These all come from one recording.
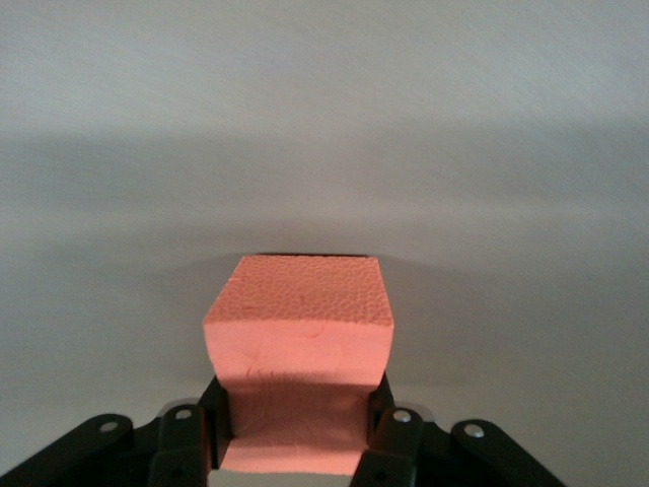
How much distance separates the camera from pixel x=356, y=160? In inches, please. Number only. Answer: 6.7
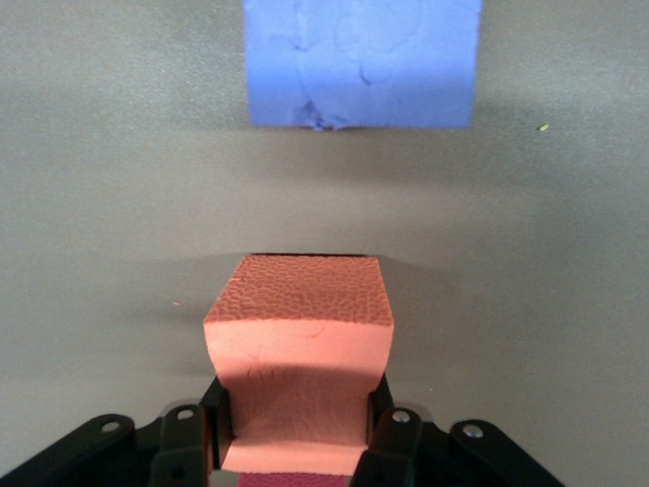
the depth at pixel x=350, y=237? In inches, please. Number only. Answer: 7.1
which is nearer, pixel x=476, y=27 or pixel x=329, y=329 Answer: pixel x=476, y=27
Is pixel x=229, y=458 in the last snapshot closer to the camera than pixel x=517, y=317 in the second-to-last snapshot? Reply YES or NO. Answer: YES
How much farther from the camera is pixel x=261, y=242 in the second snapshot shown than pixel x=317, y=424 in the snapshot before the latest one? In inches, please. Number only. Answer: 1.8
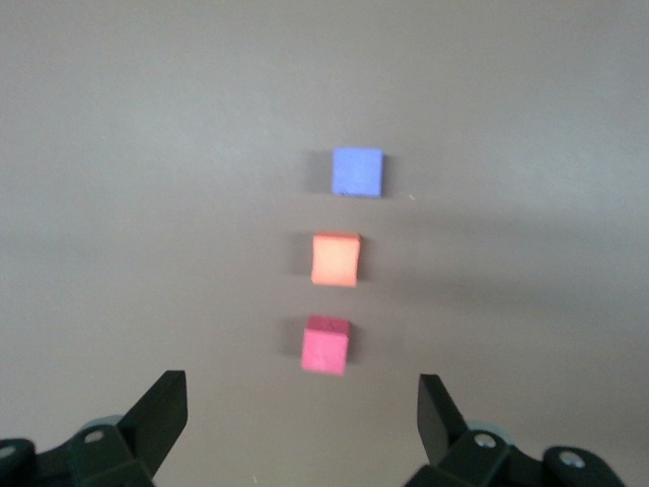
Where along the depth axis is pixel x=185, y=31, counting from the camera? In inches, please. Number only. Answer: 21.3
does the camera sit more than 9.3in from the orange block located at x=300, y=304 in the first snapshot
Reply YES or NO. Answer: NO
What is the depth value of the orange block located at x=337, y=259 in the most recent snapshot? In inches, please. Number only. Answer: 21.0
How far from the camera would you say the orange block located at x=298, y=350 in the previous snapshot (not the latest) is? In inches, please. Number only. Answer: 4.9
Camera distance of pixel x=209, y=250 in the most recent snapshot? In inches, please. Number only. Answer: 23.4
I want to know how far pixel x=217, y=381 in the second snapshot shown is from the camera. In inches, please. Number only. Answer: 5.4
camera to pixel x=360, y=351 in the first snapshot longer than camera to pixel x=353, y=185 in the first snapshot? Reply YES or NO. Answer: NO
